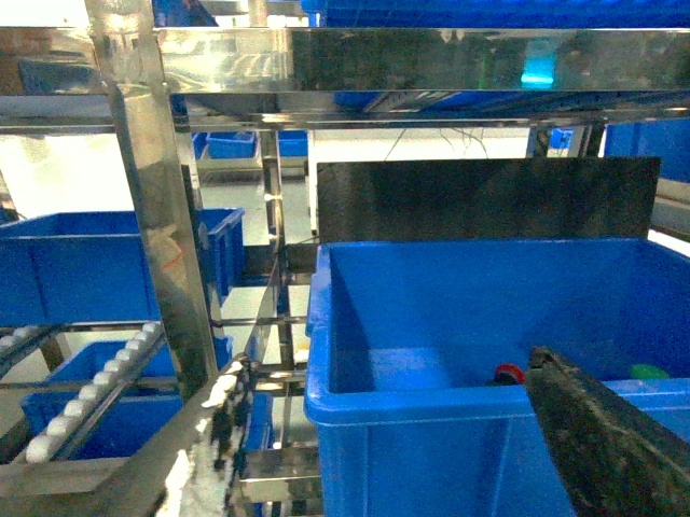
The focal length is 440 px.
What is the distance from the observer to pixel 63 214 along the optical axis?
39.67 inches

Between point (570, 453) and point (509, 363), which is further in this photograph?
point (509, 363)

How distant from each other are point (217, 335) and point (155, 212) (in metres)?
0.125

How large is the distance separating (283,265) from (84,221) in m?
0.472

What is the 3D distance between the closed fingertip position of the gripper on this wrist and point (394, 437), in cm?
21.0

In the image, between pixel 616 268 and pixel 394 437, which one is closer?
pixel 394 437

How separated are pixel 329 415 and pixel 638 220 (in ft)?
1.860

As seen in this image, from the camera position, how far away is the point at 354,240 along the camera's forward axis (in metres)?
0.606

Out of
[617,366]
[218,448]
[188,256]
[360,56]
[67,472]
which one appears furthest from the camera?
[617,366]

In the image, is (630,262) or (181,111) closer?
(181,111)

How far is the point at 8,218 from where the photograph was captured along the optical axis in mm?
1039

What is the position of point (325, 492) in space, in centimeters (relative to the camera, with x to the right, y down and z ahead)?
(-2.4, 17.5, 33.9)

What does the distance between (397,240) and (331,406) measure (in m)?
0.365

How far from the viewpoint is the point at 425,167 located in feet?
1.913

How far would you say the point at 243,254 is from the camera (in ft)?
3.557

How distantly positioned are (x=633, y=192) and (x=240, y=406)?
675 mm

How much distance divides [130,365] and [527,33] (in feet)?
2.296

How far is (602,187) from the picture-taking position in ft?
1.978

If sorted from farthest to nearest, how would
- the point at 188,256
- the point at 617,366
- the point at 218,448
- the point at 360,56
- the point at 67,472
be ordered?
1. the point at 617,366
2. the point at 67,472
3. the point at 188,256
4. the point at 360,56
5. the point at 218,448

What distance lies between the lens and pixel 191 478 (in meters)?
0.069

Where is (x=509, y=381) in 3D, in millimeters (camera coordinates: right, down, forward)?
(192, 142, 545)

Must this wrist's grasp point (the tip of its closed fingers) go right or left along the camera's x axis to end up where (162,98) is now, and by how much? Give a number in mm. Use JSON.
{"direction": "left", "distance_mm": 128}

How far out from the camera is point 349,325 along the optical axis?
0.618 meters

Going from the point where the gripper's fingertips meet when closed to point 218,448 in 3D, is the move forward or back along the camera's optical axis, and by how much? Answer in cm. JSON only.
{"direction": "back", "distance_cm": 2.2}

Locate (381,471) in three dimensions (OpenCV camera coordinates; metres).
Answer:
(0.017, 0.140, 0.300)

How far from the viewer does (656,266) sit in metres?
0.582

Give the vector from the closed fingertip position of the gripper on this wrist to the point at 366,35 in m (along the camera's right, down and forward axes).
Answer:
(-0.003, -0.163, 0.160)
